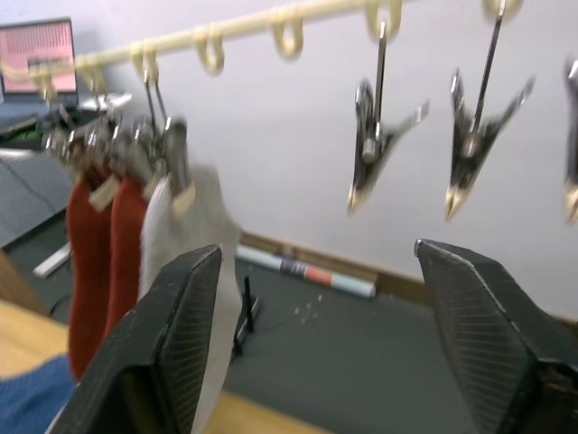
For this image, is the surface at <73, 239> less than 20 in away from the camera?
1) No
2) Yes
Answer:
2
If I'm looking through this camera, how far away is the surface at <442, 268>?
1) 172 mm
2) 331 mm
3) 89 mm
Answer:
3
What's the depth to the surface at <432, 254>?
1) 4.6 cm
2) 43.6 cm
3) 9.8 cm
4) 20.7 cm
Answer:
3
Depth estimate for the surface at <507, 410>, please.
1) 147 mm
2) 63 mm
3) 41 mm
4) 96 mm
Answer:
2
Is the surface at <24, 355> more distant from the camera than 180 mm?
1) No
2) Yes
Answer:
2
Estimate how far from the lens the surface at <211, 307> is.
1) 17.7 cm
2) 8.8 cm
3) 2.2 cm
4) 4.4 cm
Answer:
2
